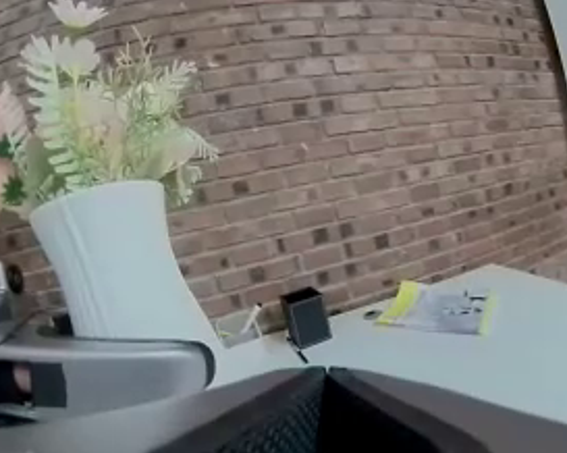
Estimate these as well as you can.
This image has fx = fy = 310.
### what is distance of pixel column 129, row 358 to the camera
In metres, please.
I'd estimate 0.118 metres.

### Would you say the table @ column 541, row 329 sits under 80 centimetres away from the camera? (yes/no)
yes

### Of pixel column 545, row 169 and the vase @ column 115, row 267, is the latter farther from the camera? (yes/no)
no

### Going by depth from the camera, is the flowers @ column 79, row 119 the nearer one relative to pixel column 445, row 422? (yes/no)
no

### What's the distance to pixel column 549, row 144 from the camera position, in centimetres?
Approximately 94.9 centimetres.

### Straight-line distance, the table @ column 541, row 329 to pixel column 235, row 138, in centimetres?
That's roughly 84.8 centimetres.

